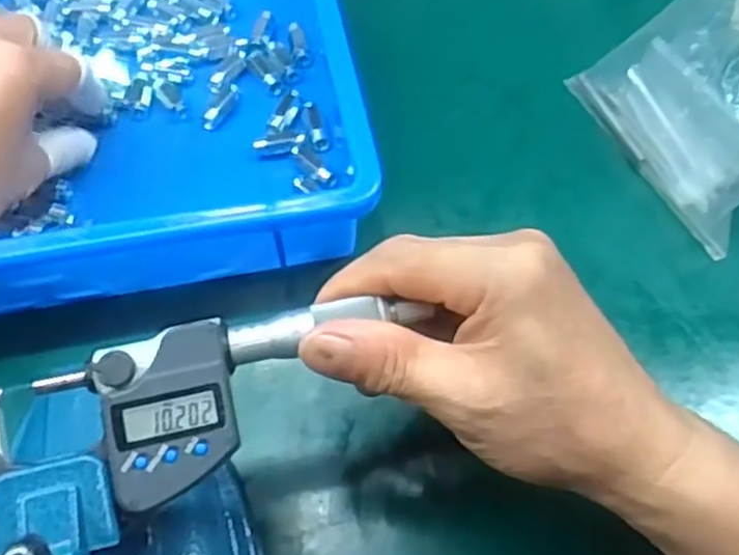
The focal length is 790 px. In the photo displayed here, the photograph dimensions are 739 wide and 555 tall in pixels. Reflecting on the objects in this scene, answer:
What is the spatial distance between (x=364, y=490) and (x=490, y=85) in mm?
250

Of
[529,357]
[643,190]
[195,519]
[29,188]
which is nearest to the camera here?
[529,357]

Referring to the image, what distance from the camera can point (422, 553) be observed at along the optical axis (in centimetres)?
33.6

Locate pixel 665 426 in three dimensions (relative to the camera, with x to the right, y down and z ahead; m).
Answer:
(0.102, 0.051, 0.267)

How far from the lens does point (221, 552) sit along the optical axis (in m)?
0.32

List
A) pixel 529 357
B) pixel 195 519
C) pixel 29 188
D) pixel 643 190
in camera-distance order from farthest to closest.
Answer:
pixel 643 190, pixel 29 188, pixel 195 519, pixel 529 357

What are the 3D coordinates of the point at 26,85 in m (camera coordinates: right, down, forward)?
(-0.145, -0.082, 0.348)

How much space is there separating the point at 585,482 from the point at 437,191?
0.20 meters

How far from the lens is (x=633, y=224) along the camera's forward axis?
41.1cm

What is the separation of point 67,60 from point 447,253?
212 millimetres

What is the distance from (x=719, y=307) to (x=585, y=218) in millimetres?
81

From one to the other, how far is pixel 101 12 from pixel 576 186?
0.973 feet

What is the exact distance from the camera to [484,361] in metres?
0.27

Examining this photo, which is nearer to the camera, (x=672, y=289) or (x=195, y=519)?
(x=195, y=519)

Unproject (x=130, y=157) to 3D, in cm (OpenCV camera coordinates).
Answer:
(-12.8, -6.5, 43.8)

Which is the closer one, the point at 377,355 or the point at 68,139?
the point at 377,355

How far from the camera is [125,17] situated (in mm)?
479

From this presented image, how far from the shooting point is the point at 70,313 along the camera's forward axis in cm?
41.1

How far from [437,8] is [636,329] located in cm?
25.5

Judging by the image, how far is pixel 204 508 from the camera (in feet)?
1.06

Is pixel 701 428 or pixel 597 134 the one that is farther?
pixel 597 134

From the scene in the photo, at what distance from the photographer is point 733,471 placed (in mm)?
265

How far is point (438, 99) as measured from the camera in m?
0.46
